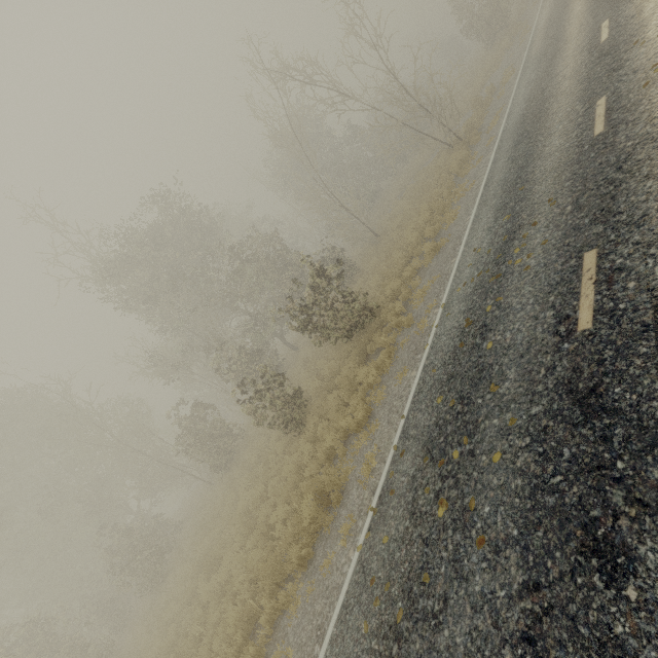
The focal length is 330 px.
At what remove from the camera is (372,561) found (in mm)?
5305

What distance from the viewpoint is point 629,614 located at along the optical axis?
2516mm

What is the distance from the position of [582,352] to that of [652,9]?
9.48m

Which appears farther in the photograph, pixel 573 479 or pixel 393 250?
pixel 393 250

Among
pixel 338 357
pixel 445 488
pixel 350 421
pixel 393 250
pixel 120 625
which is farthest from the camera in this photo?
pixel 120 625

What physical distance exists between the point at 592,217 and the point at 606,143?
2.09 m

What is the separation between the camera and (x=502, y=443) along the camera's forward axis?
14.4 ft

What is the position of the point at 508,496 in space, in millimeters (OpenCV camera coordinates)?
(2119, 1974, 3887)

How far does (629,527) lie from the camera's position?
2.80m

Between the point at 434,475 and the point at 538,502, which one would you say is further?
the point at 434,475

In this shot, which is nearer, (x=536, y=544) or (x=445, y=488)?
(x=536, y=544)

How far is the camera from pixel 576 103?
8.21m

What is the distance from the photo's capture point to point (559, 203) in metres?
6.38

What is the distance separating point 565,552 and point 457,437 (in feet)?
7.09

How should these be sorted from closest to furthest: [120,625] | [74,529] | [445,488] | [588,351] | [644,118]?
[588,351] < [445,488] < [644,118] < [120,625] < [74,529]

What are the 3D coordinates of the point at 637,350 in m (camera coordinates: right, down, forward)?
(3.35, 0.23, 3.57)

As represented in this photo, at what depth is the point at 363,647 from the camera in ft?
14.8

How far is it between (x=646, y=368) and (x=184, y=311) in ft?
67.3

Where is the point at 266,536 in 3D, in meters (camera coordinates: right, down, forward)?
(-1.90, 6.34, 10.06)

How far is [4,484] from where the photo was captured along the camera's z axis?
20.5 metres

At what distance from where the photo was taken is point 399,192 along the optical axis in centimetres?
2769

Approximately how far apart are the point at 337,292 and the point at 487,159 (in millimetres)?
7638

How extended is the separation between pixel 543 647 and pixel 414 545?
2.00 meters
